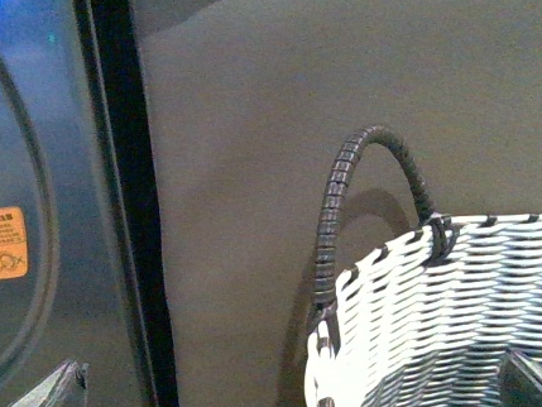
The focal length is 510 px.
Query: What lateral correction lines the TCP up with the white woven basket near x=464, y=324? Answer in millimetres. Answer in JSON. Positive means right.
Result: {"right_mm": 142}
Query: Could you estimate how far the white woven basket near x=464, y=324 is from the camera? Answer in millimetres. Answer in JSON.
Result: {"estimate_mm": 333}
